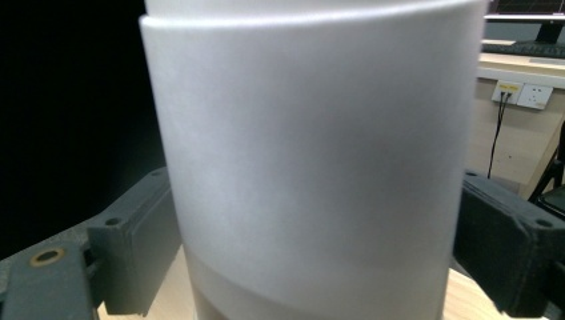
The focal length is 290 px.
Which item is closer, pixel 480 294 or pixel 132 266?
pixel 132 266

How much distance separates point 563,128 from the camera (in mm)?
857

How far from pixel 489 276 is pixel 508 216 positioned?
0.057 feet

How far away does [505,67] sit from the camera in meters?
1.141

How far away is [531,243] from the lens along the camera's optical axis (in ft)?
0.206

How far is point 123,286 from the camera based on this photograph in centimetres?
6.8

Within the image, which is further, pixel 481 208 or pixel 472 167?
pixel 472 167

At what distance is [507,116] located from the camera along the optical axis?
1.212 metres

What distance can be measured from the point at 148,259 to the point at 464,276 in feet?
1.599

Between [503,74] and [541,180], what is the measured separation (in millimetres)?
447

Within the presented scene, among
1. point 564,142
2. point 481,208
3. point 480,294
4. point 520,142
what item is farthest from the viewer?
point 520,142

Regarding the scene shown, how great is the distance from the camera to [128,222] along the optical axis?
0.065 meters

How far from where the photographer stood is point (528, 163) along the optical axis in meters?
1.238

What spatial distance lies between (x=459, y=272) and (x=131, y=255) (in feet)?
1.623

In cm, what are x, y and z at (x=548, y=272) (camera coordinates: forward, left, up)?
(6.5, -6.0, -2.6)

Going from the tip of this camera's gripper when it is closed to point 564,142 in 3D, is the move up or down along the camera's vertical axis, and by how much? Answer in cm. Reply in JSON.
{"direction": "up", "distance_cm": 6.0}

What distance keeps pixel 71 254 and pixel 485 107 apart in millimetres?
1529

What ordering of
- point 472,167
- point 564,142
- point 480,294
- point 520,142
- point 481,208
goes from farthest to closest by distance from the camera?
point 472,167 → point 520,142 → point 564,142 → point 480,294 → point 481,208

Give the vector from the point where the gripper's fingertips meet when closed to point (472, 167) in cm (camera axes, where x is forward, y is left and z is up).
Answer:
(128.5, -91.6, -3.1)

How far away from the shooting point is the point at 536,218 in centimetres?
6.6

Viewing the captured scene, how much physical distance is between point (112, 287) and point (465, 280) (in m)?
0.489

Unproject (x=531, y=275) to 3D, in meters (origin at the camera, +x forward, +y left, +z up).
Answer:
(0.065, -0.056, -0.026)

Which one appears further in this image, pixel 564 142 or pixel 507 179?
pixel 507 179

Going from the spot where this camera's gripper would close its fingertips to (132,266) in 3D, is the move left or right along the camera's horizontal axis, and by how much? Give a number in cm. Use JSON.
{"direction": "left", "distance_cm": 4.3}

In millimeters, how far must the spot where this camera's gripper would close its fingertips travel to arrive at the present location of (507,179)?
1594

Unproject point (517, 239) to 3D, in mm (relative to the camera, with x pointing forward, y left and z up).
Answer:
(65, -53, -18)

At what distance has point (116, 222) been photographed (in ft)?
0.219
